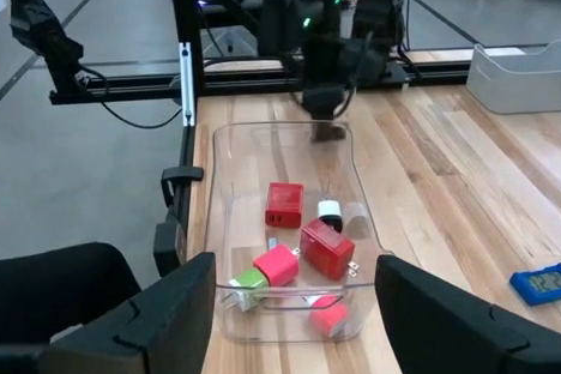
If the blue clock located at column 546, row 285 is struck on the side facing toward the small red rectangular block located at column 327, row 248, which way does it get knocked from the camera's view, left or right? right
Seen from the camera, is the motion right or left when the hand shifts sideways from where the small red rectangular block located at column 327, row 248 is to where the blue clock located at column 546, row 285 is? right
